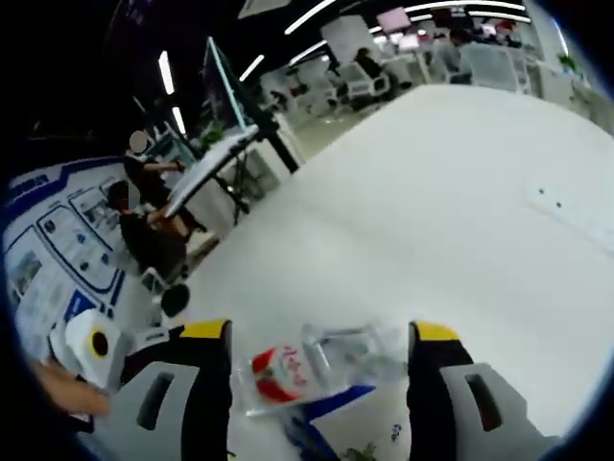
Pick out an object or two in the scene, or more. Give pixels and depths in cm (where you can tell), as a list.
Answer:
- white strip [576, 206]
- table [432, 193]: 23.9 cm
- bottle [316, 365]

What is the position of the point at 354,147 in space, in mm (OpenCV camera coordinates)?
(85, -196, 428)

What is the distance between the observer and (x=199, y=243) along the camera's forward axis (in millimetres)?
1294

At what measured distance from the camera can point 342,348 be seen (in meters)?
0.158

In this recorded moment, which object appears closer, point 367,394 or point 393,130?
point 367,394

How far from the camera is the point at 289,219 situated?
35.3cm

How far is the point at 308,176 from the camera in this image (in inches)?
17.00

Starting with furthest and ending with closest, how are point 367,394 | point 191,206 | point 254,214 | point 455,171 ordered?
point 191,206 > point 254,214 > point 455,171 > point 367,394

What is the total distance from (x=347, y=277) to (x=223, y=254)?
280mm

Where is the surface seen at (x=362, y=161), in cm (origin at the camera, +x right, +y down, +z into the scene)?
(8.7, -13.9, 37.0)

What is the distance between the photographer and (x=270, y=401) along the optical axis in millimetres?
105

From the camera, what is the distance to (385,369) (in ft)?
0.424

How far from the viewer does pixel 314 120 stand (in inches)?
149.54

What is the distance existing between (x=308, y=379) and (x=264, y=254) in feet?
0.772

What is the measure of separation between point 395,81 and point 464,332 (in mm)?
3313

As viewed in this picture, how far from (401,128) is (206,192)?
148.4 cm

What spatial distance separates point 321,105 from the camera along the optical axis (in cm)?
354.1

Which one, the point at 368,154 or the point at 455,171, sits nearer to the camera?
the point at 455,171
